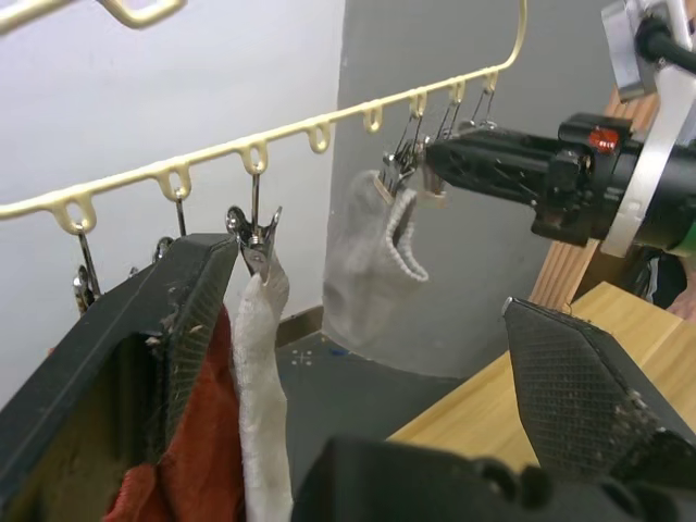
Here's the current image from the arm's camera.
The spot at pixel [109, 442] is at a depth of 62 millimetres.
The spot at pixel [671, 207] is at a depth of 180 millimetres.
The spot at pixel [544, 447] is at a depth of 85 millimetres.
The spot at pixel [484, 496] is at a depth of 49 millimetres.
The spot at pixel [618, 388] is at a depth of 69 millimetres.
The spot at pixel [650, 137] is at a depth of 179 millimetres.
